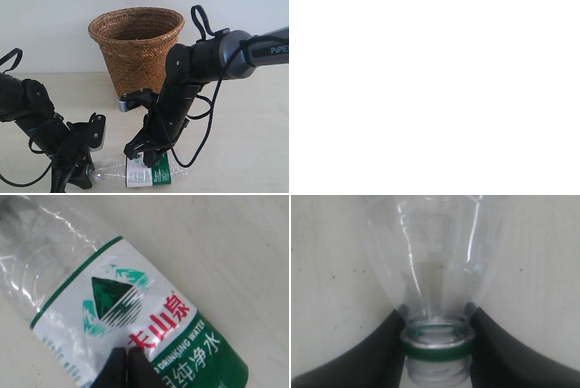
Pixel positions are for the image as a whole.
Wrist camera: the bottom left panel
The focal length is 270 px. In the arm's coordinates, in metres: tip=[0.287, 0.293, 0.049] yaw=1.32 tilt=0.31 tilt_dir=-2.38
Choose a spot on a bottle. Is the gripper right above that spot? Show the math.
Bottle: pixel (122, 295)
Going straight down, the gripper lands at: (149, 332)
Offset right in the picture ≈ -0.007 m
Offset up in the picture ≈ 0.029 m
Picture right, in the arm's axes = (cos(yaw), sin(yaw)) = (cos(1.32), sin(1.32)) = (0.248, 0.969)
Picture up, in the arm's axes = (-sin(yaw), cos(yaw)) = (-0.969, 0.248)
Move = offset right × picture right + offset up × picture up = -0.007 × (0.248, 0.969) + 0.029 × (-0.969, 0.248) = (-0.030, 0.000) m
Goal = tip + move = (0.287, 0.293) + (-0.030, 0.000) = (0.257, 0.293) m
Length of the move = √((-0.030)² + 0.000²) = 0.030 m
Lined up (within 0.02 m)? 0.030 ≥ 0.02, so no
